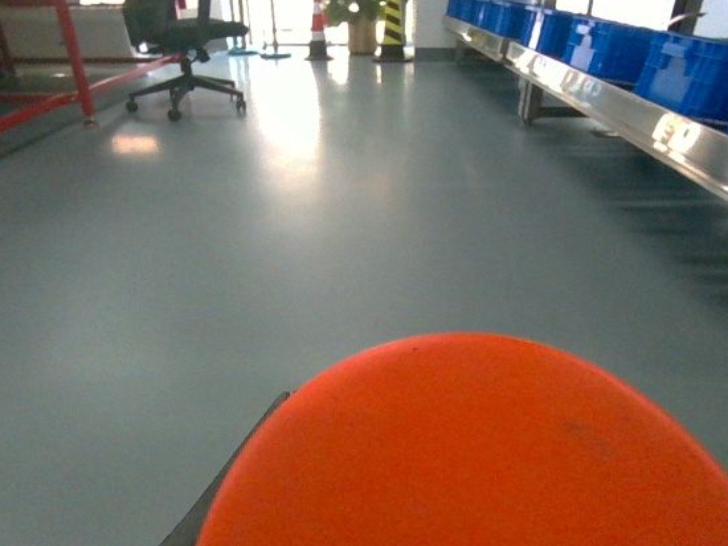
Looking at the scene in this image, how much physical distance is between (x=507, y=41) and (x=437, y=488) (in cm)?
272.6

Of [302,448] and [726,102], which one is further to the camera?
[726,102]

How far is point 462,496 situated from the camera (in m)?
0.07

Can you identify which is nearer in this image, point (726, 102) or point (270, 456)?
point (270, 456)

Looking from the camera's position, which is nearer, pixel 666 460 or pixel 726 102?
pixel 666 460

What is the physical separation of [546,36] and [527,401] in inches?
87.47

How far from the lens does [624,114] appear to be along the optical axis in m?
1.39

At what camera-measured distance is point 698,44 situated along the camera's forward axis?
1190 millimetres

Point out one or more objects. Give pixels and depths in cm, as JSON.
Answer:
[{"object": "orange dome", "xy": [481, 480], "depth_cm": 7.2}]

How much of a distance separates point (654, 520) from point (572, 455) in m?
0.01

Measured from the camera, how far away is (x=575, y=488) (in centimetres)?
7.1

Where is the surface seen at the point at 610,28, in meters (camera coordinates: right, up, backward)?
(0.719, 0.716, -1.553)

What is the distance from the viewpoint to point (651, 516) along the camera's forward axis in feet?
0.23

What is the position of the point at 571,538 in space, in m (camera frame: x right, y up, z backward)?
(0.026, -0.034, -0.066)

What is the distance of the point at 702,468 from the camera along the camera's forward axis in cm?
7.4

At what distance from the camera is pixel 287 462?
0.08 metres

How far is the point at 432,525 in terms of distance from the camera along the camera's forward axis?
0.07 m

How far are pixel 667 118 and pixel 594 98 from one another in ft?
1.28
